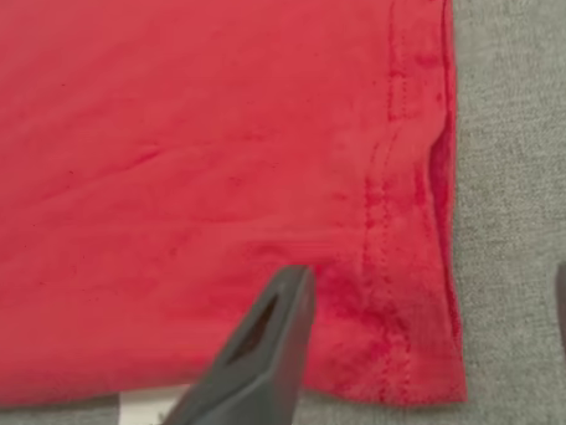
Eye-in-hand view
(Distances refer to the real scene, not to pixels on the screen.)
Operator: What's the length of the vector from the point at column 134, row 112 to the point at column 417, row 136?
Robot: ~95 mm
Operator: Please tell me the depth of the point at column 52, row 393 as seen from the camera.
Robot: ~158 mm
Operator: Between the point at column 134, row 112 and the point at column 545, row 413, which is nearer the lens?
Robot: the point at column 545, row 413
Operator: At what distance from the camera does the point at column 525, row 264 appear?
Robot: ~134 mm
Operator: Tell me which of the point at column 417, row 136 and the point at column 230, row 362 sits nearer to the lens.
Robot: the point at column 230, row 362
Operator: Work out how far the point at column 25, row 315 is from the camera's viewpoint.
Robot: ~172 mm
